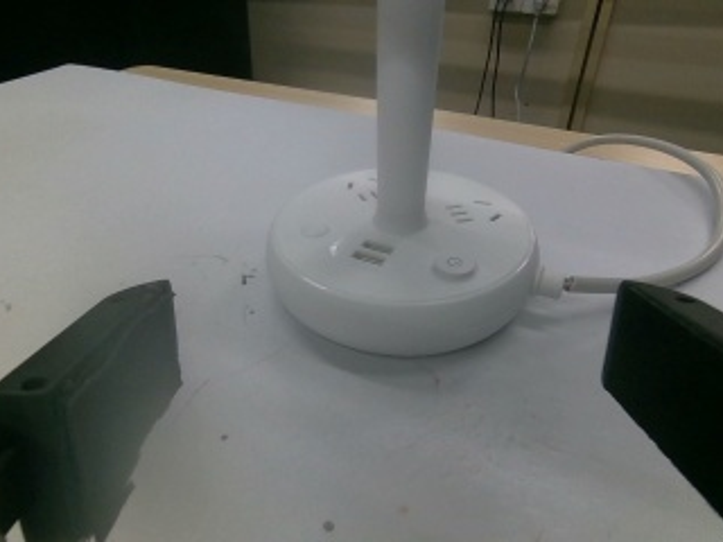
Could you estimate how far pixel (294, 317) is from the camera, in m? 0.208 m
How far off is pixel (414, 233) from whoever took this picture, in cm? 20.6 cm
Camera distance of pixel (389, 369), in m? 0.185 m
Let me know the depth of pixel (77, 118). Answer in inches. 16.3 in
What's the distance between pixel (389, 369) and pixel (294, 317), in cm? 4.9 cm
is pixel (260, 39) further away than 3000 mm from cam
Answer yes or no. No
